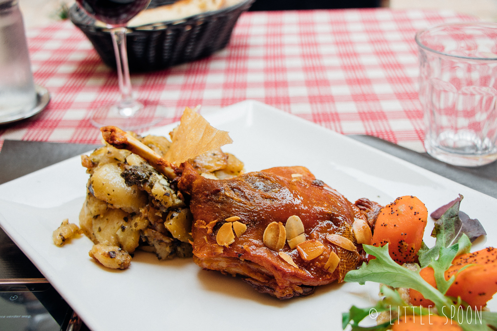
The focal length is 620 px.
Work out how far the glazed carrot slice at (401, 228) is from the camera's viewpoint. Answer in millimetres.
337 mm.
depth from camera for the green salad leaf at (394, 275)
Answer in millimetres.
306 mm.
Depth reading at the surface at (181, 219), in millimetres?
356 mm.
distance camera the sliced almond at (310, 249)
Answer in millimetres.
335 mm.
